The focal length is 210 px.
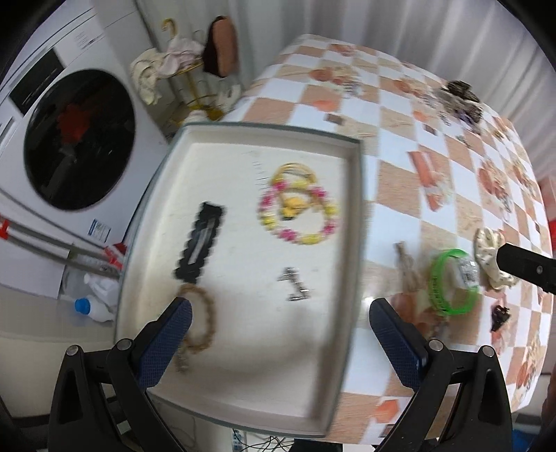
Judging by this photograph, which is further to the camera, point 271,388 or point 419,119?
point 419,119

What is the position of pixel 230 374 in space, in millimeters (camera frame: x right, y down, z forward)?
(-47, 128, 167)

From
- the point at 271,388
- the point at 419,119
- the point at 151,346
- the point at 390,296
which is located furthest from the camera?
the point at 419,119

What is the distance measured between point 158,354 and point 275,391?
0.142 meters

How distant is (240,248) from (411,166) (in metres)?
0.245

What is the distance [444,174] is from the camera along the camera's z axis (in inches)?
9.33

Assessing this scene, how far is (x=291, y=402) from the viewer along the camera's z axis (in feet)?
0.521

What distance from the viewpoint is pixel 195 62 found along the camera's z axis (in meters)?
0.538

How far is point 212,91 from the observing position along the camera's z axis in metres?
0.895

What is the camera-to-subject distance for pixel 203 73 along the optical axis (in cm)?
78.7

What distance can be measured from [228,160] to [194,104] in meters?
1.074

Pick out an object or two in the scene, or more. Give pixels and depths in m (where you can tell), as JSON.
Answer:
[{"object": "white tray", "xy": [358, 223], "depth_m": 0.190}, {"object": "braided tan ring", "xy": [200, 322]}, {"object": "black hair clip", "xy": [202, 242], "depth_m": 0.201}]

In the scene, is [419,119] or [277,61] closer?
[419,119]

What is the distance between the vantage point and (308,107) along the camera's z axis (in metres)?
0.273

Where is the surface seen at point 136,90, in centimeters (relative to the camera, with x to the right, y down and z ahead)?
(-56.8, -57.9, 55.3)

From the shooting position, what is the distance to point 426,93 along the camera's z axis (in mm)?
310

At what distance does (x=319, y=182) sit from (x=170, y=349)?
0.206m

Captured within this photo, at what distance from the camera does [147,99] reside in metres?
0.588
